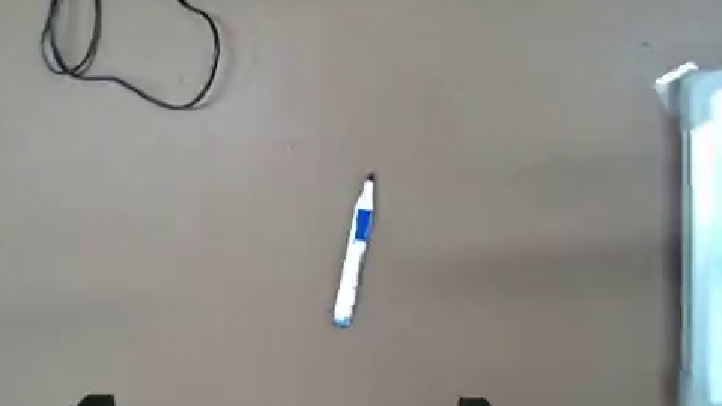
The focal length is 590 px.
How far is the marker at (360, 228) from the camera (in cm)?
52.1
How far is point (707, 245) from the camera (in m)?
0.476
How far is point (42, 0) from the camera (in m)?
0.522
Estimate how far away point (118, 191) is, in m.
0.535
